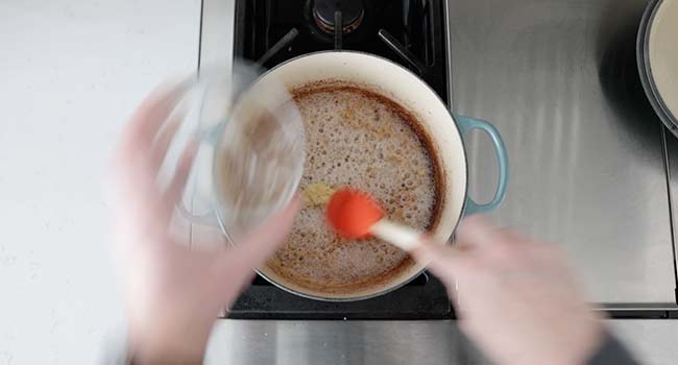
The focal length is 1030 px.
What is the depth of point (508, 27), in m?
1.277
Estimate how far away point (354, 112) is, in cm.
120.4
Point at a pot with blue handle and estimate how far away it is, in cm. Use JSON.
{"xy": [428, 122], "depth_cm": 116.4}
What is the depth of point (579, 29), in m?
1.283
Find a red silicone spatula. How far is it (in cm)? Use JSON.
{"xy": [367, 220], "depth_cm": 110.2}
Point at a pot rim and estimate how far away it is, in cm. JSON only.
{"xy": [456, 223], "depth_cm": 108.6}
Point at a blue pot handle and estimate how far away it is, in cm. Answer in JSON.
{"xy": [500, 159], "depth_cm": 107.9}
